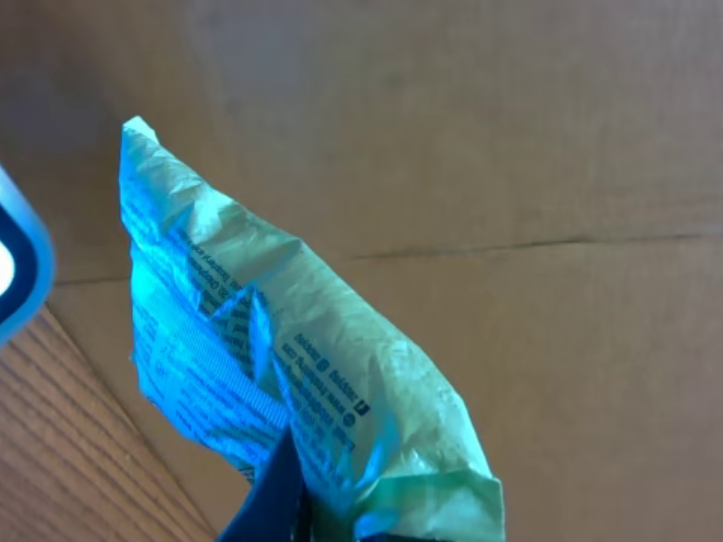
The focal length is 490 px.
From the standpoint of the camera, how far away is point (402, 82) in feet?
0.551

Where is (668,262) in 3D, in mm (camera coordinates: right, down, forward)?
(116, -3, 191)

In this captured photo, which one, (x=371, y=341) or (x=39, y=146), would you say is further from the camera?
(x=39, y=146)

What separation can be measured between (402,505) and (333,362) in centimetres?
2.2

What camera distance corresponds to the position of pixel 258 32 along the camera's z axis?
16.5cm

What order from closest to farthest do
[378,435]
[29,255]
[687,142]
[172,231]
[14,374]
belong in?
[378,435] → [172,231] → [29,255] → [687,142] → [14,374]

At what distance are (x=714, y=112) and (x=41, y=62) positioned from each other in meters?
0.240

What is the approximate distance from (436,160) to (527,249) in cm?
5.3

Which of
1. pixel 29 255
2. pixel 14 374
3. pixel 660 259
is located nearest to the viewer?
pixel 29 255

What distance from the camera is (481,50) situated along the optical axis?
158 mm

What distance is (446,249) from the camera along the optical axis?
20.5 cm

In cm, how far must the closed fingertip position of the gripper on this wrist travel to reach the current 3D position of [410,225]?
12.2

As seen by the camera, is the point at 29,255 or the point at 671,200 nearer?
the point at 29,255

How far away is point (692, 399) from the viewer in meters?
0.227

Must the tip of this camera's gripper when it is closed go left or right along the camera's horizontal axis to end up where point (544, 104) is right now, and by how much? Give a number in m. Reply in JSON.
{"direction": "right", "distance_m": 0.066}

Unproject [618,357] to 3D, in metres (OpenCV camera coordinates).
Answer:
(0.113, 0.038, 0.222)

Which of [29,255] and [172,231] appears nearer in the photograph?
[172,231]

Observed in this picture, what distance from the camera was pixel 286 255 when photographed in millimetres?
88

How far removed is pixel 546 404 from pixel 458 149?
0.141m

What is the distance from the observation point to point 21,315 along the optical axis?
0.455ft

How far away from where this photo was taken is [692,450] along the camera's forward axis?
0.246 meters

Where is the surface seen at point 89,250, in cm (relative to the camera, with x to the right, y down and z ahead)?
(-13.7, -1.0, 23.8)

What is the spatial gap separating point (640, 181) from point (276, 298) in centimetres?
14.9

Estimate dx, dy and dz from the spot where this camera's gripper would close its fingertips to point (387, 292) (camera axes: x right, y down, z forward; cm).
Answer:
(1.7, -2.5, 12.9)

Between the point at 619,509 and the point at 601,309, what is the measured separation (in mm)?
148

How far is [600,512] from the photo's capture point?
288 mm

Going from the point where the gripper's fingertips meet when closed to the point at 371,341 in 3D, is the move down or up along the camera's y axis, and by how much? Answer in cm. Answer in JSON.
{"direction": "up", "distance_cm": 2.3}
